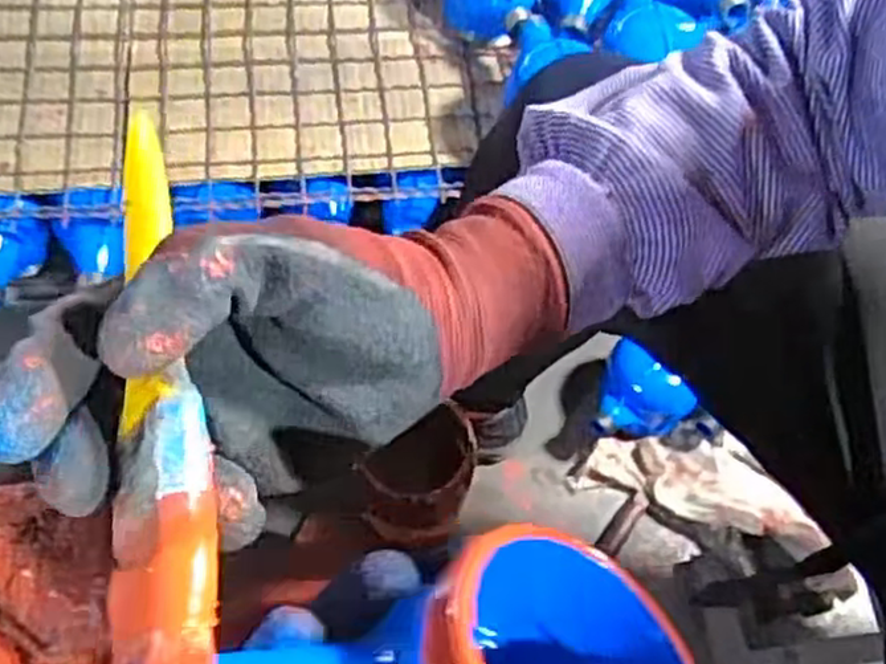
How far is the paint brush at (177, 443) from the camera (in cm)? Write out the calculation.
Edges: (149, 112), (146, 639)
Real span across the line of sight ≈ 14.2 cm
Apparent span = √((149 - 146)² + (639 - 112)²) = 527 px
Focal length ≈ 910 px
Distance = focal length × real span / apparent span = 910 × 14.2 / 527 = 24.5 cm
